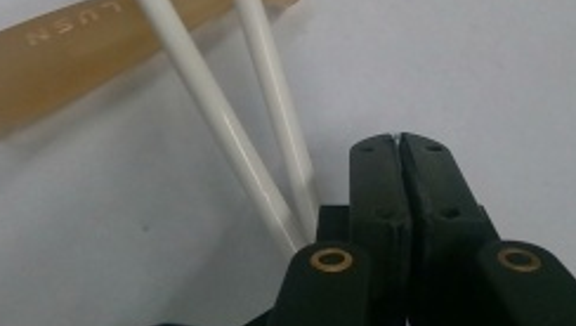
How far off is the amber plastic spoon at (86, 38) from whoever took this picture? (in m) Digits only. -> 0.12
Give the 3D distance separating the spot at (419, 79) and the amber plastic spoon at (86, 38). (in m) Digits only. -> 0.08
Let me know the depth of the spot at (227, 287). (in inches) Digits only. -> 5
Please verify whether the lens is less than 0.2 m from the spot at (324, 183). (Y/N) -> Y
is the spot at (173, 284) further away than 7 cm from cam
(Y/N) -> Y
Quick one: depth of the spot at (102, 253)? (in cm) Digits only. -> 12
